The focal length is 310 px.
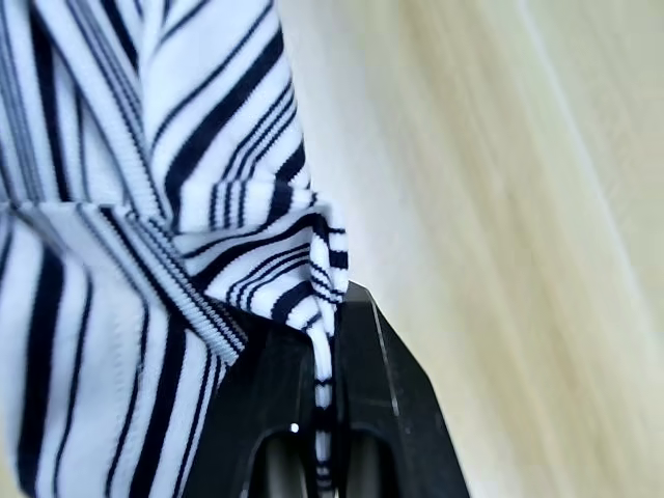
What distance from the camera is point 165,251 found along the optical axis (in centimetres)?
7.4

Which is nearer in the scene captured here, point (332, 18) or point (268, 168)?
point (268, 168)

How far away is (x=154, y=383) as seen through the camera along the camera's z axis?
0.249ft

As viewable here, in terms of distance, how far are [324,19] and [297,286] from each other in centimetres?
11.3

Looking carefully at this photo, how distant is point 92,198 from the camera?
7.3cm

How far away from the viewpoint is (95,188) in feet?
0.24

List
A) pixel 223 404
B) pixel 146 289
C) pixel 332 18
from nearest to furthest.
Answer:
pixel 223 404
pixel 146 289
pixel 332 18

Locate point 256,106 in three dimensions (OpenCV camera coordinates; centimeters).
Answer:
(-2.1, -4.6, 9.0)

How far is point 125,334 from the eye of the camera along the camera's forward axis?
2.93 inches

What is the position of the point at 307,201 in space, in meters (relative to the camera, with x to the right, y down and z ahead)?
(-0.006, -0.015, 0.074)

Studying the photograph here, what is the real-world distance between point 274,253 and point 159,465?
0.06 metres

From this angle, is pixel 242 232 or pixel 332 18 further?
pixel 332 18

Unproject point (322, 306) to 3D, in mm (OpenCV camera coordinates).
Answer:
(-2, 8, 67)

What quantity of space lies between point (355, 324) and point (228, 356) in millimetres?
35

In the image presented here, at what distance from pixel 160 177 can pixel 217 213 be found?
1.6cm

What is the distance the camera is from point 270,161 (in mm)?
89

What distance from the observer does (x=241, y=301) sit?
0.07 meters

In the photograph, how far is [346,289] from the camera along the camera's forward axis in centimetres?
6.9

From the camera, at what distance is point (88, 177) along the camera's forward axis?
0.07m

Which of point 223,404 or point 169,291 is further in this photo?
point 169,291

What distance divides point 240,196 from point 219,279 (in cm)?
2.0

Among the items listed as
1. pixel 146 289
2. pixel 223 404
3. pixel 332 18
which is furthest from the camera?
pixel 332 18

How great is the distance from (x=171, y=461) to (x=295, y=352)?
0.153 feet
